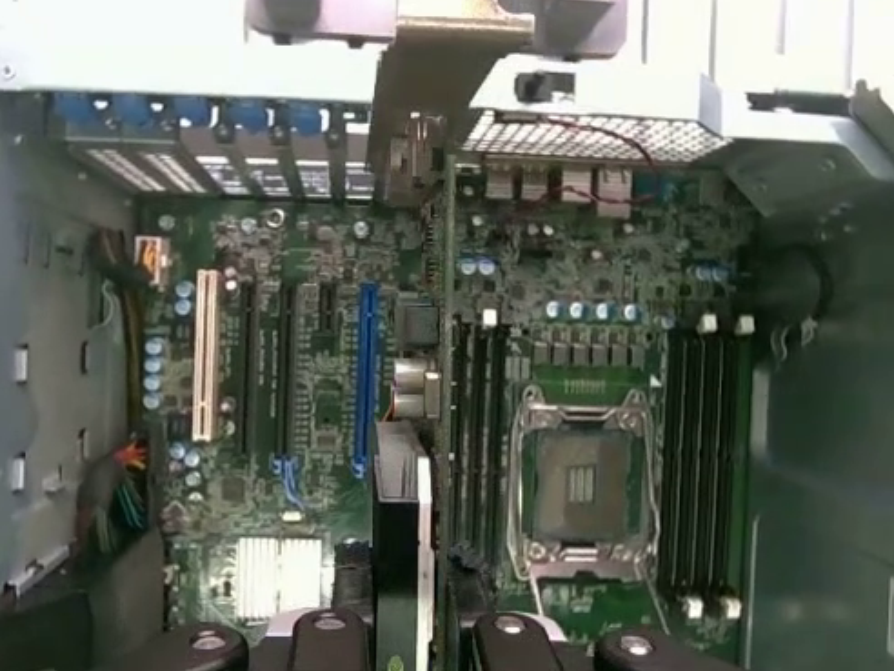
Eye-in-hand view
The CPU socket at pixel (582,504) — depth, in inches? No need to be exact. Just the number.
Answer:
15
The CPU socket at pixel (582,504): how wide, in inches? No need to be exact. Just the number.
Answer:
3
